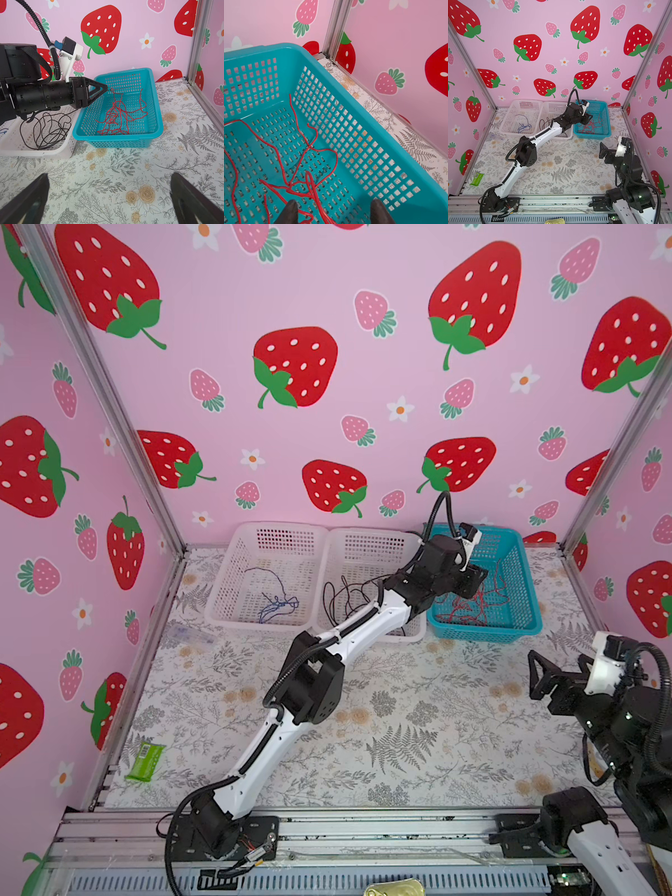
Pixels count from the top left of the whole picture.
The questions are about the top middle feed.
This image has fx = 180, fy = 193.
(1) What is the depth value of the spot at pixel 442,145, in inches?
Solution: About 18.3 inches.
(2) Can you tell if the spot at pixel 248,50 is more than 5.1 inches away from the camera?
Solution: Yep.
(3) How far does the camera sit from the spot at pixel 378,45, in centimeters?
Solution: About 45.6 centimeters.
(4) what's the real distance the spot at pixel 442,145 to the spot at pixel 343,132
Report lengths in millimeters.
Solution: About 317 millimeters.
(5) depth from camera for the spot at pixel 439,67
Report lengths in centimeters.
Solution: About 38.4 centimeters.
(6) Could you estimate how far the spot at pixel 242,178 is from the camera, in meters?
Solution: About 0.261 meters.
